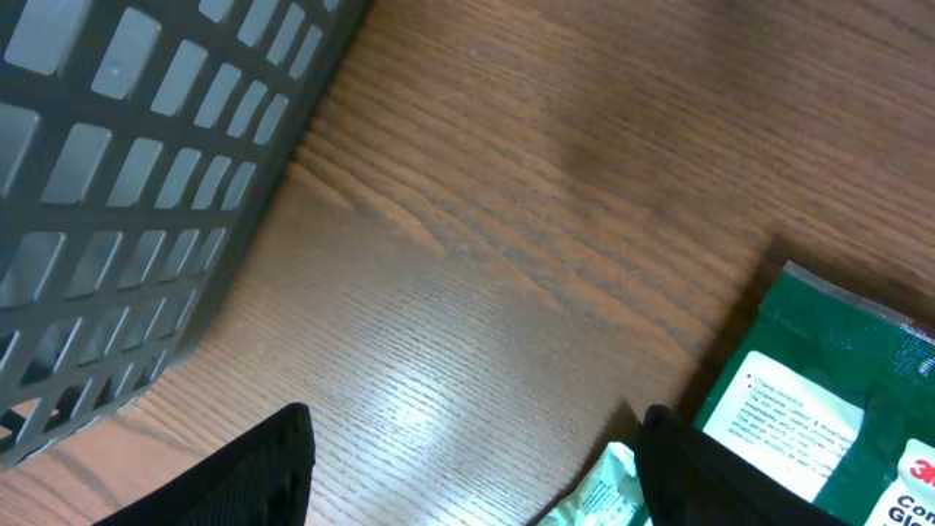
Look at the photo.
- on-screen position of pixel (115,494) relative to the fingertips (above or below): below
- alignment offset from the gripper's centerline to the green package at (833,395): right 16.1 cm and down 7.1 cm
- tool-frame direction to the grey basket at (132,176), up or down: up
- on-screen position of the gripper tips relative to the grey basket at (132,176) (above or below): below
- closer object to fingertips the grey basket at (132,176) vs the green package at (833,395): the grey basket
